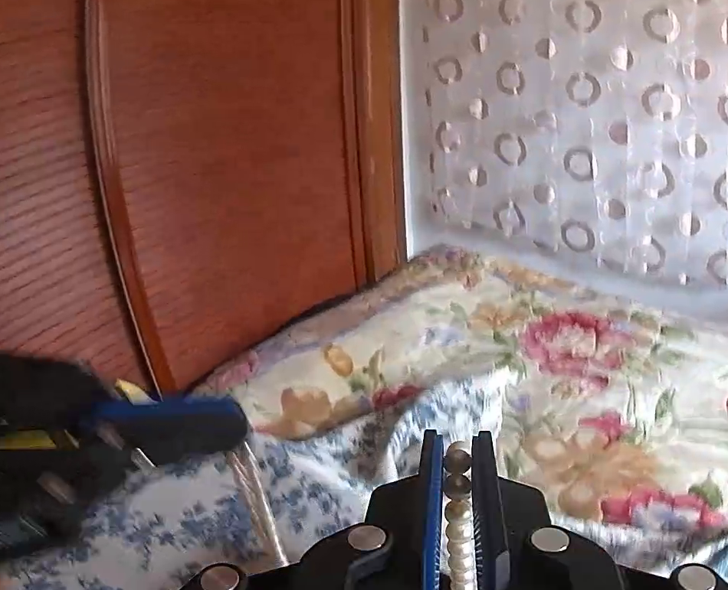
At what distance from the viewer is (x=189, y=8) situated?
2.688 feet

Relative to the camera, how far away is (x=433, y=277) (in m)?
1.340

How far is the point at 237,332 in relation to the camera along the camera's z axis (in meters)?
1.136

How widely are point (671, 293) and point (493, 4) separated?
1490mm

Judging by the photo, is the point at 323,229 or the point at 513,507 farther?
the point at 323,229

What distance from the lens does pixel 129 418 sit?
0.135m

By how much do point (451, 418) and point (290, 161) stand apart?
2.452ft

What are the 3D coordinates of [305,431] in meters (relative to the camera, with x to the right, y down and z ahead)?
(-0.111, 0.242, 0.827)

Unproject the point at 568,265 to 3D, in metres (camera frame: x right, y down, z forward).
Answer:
(0.910, -0.141, 1.973)

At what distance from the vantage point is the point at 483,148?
2045mm

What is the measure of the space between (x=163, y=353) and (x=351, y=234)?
25.81 inches

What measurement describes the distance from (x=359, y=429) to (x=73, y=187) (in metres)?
0.715

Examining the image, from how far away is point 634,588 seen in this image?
59 millimetres

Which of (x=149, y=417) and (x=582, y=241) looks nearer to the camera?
(x=149, y=417)

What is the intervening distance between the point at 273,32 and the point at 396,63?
4.098 ft

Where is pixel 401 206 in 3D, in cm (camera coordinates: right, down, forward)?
(18.2, -45.6, 239.6)

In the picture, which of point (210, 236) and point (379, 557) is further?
point (210, 236)

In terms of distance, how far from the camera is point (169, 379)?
99.6 cm

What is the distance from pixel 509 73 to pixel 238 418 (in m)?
2.049

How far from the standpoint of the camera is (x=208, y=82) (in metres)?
0.921

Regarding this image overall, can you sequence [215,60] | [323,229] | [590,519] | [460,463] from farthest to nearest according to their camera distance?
[323,229]
[215,60]
[590,519]
[460,463]

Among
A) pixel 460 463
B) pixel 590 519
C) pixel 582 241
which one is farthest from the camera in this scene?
pixel 582 241

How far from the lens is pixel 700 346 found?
0.929 metres
